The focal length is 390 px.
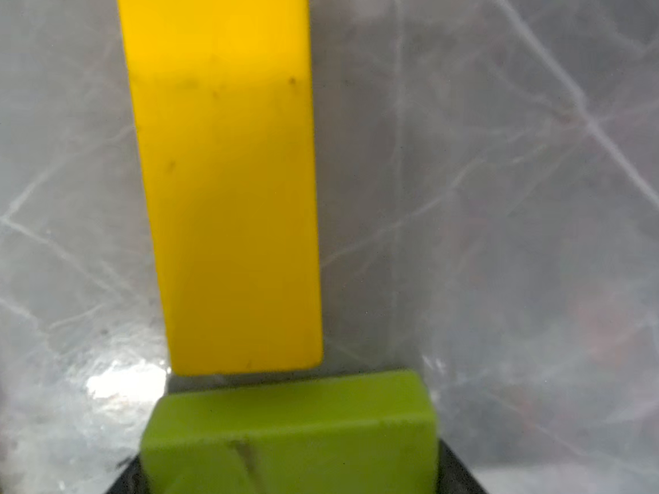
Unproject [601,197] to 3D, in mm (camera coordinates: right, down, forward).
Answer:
(56, -10, 89)

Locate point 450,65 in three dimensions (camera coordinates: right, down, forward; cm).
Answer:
(2.3, -3.3, 7.8)

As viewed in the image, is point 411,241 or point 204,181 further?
point 411,241

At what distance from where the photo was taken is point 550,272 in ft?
0.301

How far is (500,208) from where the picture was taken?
8.6 cm

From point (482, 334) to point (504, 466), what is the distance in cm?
3.5

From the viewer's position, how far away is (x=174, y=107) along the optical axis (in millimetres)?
58

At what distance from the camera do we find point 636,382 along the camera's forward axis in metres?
0.102

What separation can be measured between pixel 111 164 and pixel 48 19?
27 millimetres

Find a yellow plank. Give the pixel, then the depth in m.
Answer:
(223, 143), 0.061 m

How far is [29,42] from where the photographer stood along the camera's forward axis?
66 mm

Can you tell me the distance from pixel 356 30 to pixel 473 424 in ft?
0.286

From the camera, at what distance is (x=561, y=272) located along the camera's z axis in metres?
0.092

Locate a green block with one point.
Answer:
[289,453]

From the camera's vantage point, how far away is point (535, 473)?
10.5 cm

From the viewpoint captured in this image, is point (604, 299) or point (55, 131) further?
point (604, 299)

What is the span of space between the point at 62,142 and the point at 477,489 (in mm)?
104

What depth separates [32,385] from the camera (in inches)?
3.24
